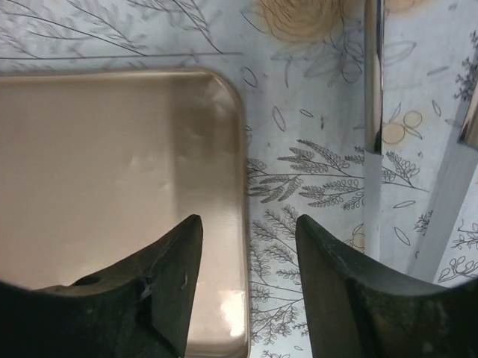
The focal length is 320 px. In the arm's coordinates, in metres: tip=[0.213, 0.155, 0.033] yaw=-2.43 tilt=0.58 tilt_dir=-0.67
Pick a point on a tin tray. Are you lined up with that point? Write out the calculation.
Tin tray: pixel (81, 158)
Where the gripper would land: (255, 200)
Offset right in the image ≈ -0.098 m
Offset up in the image ≈ 0.023 m
Image right, in the arm's axes = (cos(yaw), sin(yaw)) = (cos(-2.43), sin(-2.43)) = (-0.757, -0.653)
Image up, in the arm's axes = (-sin(yaw), cos(yaw)) = (0.653, -0.757)
Move = offset right · image right + offset up · image up = -0.098 · (-0.757, -0.653) + 0.023 · (0.653, -0.757) = (0.089, 0.047) m
Target = tip + move = (0.213, 0.155) + (0.089, 0.047) = (0.302, 0.202) m
Length of the move = √(0.089² + 0.047²) = 0.101 m
Lined up (within 0.02 m)? 0.101 ≥ 0.02, so no
